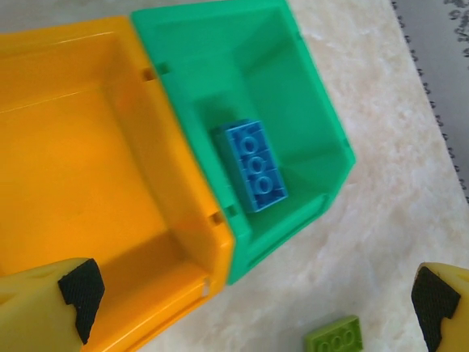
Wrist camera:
From the camera's view, to reach the green bin located at (307,101), which way must the orange bin located at (73,167) travel horizontally? right
If you compare how far the lime lego located at (335,338) and the blue lego located at (251,165) are from the gripper's fingertips, which one is closer? the blue lego
For moving the green bin located at (307,101) to the blue lego located at (251,165), state the direction in the image: up or down. down
